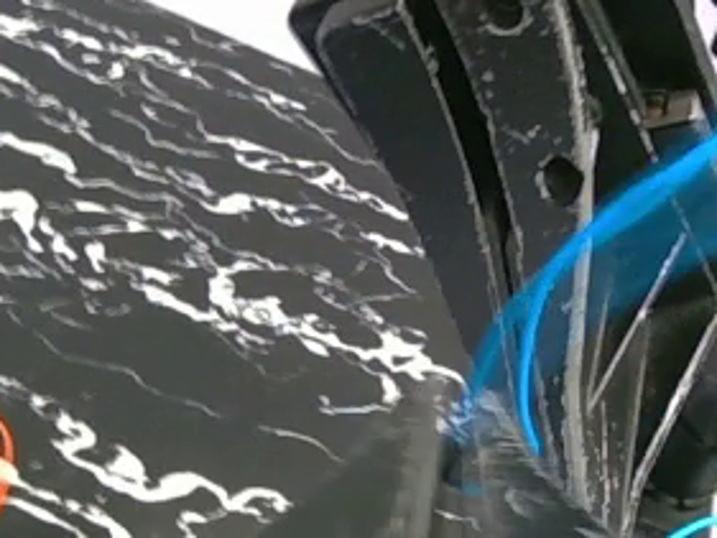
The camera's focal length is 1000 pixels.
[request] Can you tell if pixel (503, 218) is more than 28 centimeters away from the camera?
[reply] No
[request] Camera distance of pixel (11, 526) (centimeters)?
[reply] 49.1 centimeters
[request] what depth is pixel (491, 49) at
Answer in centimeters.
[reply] 18.1 centimeters
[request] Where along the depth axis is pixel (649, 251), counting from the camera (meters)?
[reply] 0.198 meters
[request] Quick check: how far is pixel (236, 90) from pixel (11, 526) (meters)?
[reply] 0.387 meters
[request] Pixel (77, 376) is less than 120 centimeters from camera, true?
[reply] Yes
